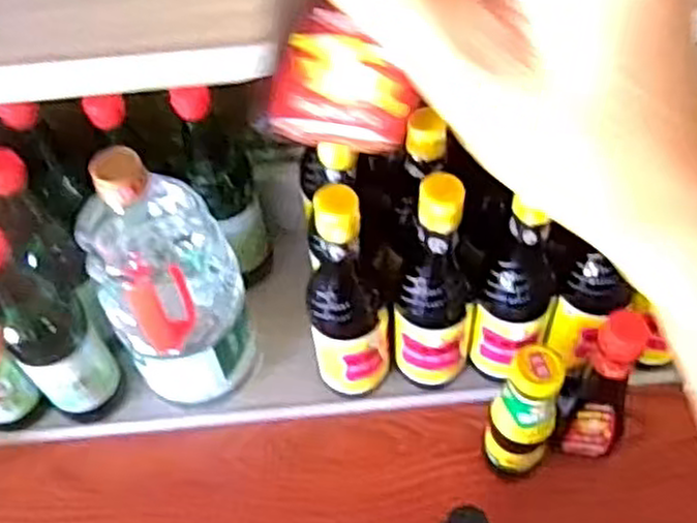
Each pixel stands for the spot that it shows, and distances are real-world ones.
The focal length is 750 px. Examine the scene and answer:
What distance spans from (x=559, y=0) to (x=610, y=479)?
23.34 inches

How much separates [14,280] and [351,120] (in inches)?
17.13

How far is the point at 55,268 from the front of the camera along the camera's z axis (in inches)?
25.15

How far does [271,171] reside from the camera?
768 mm

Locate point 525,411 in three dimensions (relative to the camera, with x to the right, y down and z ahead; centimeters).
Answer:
(13.6, 11.5, 57.7)

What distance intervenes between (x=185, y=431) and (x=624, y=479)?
39.9cm

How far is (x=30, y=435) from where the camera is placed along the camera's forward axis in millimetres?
703

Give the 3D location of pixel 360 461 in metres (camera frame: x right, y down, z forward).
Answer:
(0.011, 0.185, 0.703)

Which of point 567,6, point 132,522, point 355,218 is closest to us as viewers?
point 567,6

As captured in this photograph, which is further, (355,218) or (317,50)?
(355,218)

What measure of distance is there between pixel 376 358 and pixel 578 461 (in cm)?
20.5

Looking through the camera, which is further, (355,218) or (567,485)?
(567,485)

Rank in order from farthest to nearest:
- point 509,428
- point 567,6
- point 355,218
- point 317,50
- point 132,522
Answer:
point 132,522
point 509,428
point 355,218
point 317,50
point 567,6

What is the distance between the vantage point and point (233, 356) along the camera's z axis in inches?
25.74

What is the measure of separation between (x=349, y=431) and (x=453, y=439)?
99 mm

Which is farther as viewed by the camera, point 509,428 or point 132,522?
point 132,522

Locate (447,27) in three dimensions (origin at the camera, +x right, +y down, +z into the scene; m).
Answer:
(0.022, -0.051, 0.163)

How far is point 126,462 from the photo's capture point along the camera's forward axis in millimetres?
698

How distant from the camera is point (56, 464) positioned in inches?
27.35

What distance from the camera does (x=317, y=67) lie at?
8.57 inches

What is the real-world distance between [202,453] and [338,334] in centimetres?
19.9

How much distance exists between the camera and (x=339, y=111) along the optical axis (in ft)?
0.790

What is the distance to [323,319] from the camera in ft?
1.986
